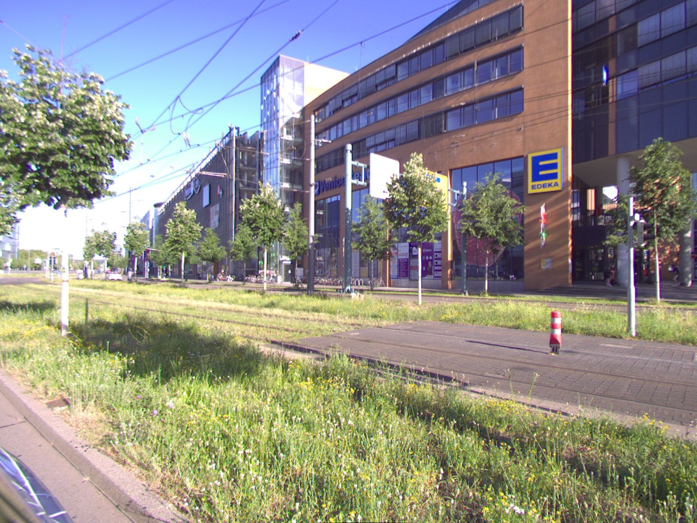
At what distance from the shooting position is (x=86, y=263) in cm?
6744

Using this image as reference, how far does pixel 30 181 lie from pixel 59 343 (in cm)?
299

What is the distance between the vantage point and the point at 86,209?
28.7 ft

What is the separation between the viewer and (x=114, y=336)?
29.8 ft

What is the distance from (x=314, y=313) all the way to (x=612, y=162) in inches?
1115

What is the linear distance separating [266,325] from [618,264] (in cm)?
2821

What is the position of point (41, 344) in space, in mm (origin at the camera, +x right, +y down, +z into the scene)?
(-5575, 1461, 8163)

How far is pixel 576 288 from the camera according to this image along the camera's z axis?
29934mm

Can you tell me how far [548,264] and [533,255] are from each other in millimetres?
1276

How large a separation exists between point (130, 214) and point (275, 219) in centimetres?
2626

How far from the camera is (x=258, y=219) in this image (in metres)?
24.9

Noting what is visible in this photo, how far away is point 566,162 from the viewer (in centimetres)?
3086

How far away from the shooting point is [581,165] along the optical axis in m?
34.0

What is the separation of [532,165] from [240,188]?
47465 millimetres

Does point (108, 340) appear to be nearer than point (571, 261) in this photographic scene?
Yes

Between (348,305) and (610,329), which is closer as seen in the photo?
(610,329)

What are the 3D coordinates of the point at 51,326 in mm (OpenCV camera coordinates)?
(-6991, 1483, 10564)

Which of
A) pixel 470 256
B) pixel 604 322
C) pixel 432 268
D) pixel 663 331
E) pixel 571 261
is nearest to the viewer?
pixel 663 331

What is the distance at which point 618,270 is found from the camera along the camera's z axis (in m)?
30.8

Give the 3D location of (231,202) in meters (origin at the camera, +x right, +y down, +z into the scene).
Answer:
(-18.12, -8.89, 68.85)

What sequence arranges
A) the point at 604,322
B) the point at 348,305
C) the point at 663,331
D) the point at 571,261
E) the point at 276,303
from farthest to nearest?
the point at 571,261
the point at 276,303
the point at 348,305
the point at 604,322
the point at 663,331

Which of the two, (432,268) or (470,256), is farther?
(432,268)

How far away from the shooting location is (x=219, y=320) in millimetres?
15450
